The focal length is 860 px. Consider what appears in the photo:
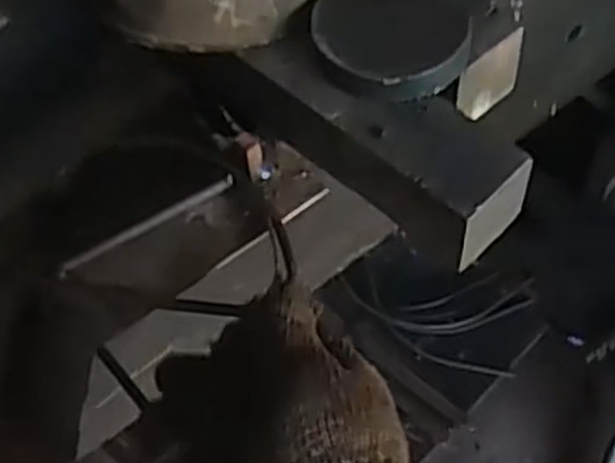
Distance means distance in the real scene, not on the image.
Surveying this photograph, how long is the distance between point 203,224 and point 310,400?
0.465ft

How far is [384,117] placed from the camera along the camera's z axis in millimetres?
423

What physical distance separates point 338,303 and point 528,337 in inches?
9.00

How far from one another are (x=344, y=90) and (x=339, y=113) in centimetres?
1.4

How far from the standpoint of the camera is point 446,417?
37.19 inches

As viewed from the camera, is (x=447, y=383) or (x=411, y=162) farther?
(x=447, y=383)

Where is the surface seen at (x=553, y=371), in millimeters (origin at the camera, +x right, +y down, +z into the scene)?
(386, 219, 1329)

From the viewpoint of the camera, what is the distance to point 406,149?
414 mm

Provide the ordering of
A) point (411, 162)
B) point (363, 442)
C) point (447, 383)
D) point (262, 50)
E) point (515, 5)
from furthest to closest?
point (447, 383)
point (515, 5)
point (262, 50)
point (411, 162)
point (363, 442)

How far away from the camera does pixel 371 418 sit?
1.120ft

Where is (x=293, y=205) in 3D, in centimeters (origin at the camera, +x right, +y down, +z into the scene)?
(-0.7, -1.3, 45.1)

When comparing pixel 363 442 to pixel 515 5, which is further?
pixel 515 5

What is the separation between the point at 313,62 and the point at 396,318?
0.63 m

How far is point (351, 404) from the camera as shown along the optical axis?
34.1 centimetres

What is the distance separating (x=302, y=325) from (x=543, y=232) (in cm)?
70.2

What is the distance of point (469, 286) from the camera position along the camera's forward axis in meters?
1.04

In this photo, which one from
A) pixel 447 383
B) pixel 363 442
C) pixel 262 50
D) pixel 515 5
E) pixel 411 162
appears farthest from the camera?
pixel 447 383

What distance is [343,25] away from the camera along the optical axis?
0.44 meters

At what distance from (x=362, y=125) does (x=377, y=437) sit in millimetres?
158

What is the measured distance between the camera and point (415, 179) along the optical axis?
406mm

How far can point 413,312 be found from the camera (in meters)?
1.04

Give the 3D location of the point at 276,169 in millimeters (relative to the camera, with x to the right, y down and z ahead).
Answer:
(-16, -33, 463)

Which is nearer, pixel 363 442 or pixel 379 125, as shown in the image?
pixel 363 442
